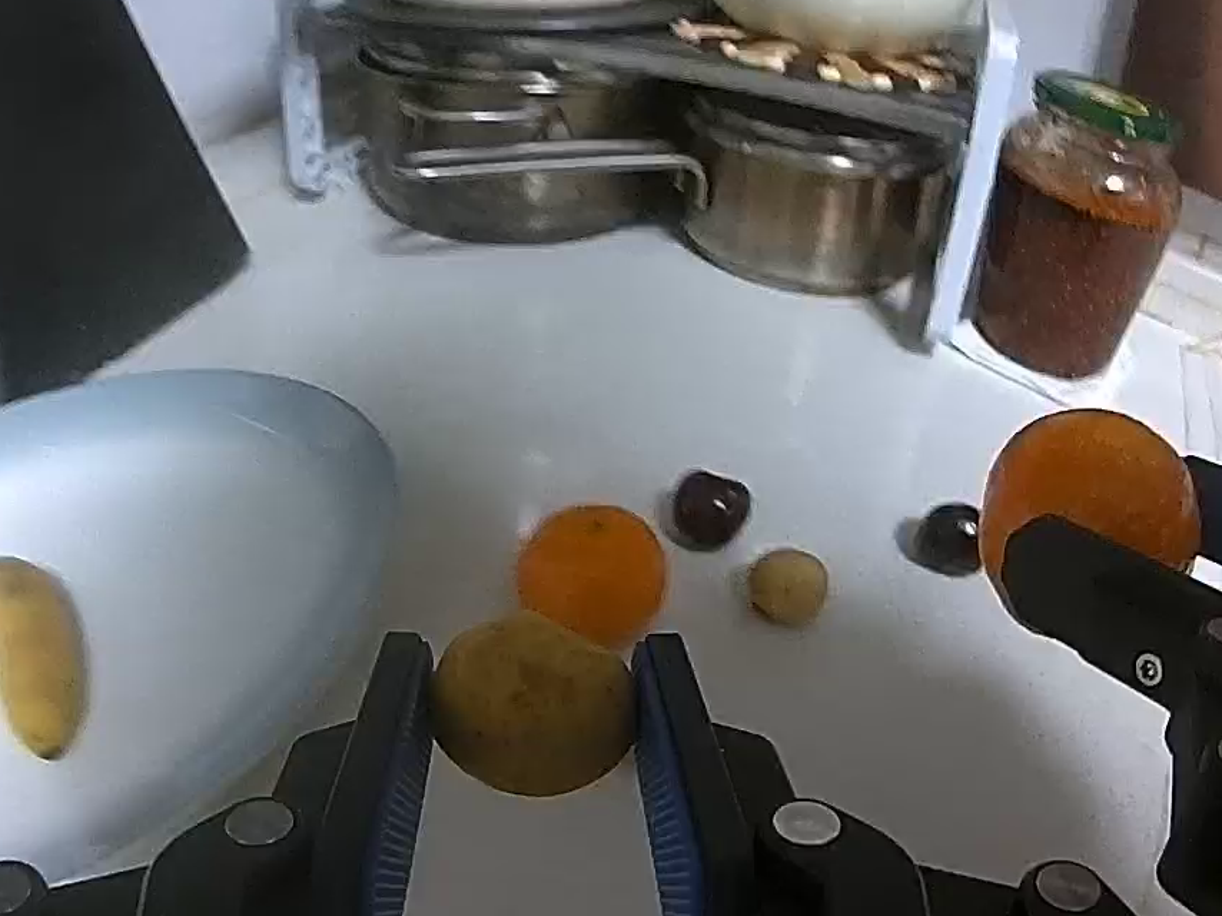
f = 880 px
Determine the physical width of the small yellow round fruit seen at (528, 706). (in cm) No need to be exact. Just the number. 3
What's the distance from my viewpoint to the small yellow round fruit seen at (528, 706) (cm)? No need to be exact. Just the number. 11
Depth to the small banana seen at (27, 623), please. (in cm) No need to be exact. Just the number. 24
